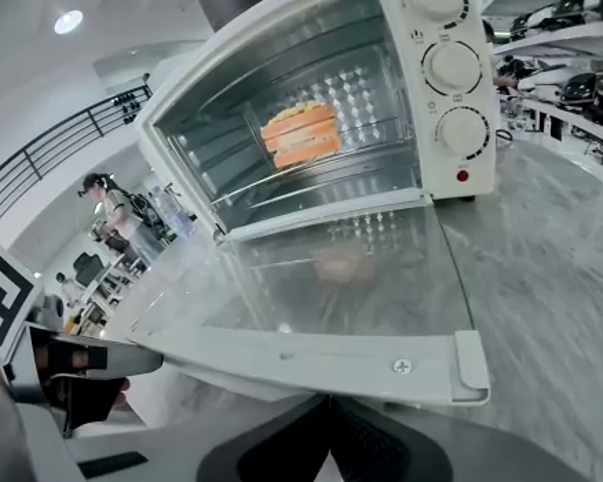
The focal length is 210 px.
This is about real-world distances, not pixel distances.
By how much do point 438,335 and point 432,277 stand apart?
57 mm

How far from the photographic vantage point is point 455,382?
0.06 meters

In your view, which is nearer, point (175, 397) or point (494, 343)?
point (494, 343)

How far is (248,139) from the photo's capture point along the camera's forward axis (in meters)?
0.46

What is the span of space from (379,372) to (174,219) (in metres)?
0.77

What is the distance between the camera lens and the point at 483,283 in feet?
0.41

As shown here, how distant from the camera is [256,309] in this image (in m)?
0.22

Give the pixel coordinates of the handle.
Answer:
(313, 349)

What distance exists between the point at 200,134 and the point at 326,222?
272 mm

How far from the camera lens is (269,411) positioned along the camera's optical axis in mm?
75

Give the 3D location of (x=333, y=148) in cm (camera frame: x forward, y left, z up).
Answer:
(26.1, -3.8, 12.0)

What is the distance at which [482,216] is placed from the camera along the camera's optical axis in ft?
0.60

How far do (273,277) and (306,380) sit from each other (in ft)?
0.56

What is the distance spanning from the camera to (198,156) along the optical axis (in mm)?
341

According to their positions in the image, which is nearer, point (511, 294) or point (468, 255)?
point (511, 294)

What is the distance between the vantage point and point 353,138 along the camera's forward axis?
0.43 m

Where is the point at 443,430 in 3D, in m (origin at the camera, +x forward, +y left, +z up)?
(0.044, -0.052, -0.068)

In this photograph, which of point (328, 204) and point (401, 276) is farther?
point (328, 204)
